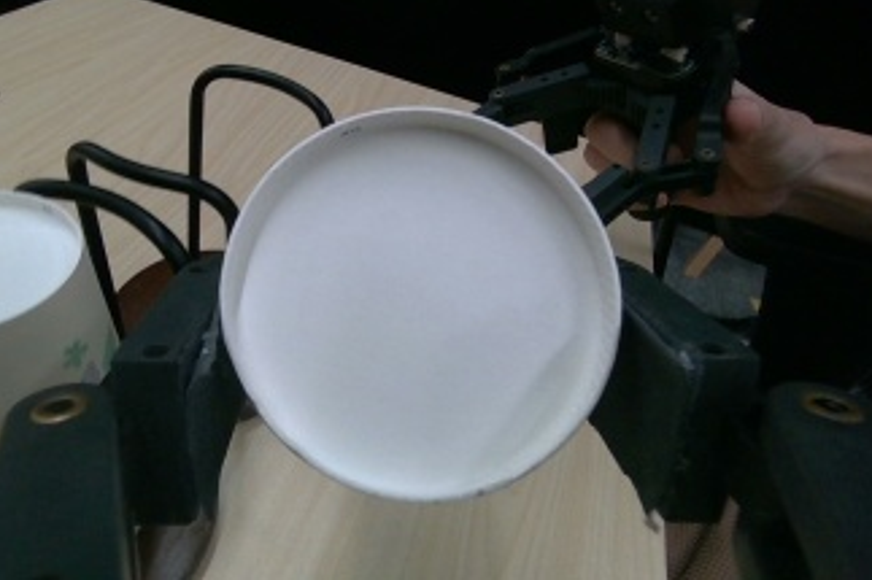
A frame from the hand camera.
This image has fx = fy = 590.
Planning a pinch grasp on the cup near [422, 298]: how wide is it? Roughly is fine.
The cup near [422, 298]: about 53 mm.
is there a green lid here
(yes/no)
No
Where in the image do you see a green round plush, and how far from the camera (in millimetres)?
The camera can't see the green round plush from here.
